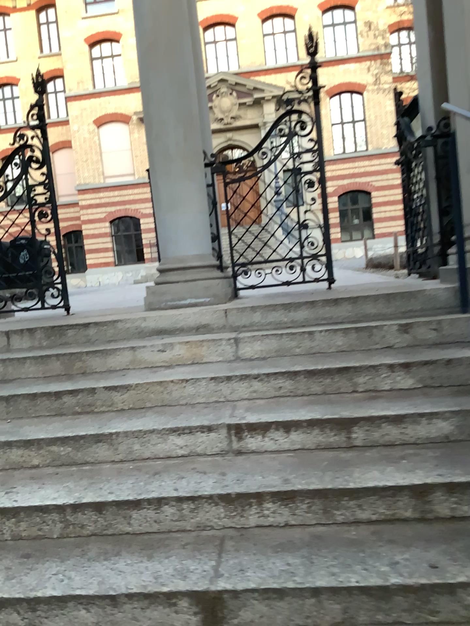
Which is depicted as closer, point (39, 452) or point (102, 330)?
point (39, 452)

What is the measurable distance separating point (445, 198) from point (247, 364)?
235cm

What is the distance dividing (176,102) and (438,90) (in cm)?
189

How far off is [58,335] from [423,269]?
277 centimetres

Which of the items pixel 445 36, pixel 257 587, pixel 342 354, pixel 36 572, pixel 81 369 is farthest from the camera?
pixel 445 36

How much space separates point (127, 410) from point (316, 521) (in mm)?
1028

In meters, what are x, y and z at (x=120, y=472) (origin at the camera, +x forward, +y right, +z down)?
(2.06, -0.45, 0.66)

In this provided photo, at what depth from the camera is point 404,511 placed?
176 centimetres

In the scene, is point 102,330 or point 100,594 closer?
point 100,594

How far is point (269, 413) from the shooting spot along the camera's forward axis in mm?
2217

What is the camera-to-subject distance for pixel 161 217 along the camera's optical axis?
3605 millimetres

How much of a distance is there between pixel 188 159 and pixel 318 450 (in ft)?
7.61

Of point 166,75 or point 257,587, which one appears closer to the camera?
point 257,587

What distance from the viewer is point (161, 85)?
141 inches

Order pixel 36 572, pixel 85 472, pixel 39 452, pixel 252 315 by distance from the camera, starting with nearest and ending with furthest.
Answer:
1. pixel 36 572
2. pixel 85 472
3. pixel 39 452
4. pixel 252 315

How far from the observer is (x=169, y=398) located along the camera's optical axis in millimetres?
2443

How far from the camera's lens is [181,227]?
3635mm

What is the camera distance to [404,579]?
1.48 meters

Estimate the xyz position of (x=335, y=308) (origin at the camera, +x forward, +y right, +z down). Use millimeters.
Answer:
(3020, 590, 11)

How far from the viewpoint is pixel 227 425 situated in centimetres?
219

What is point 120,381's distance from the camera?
2.60 metres

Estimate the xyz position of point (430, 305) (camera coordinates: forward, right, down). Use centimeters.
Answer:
(295, 112, 0)

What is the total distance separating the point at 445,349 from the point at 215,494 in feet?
4.56
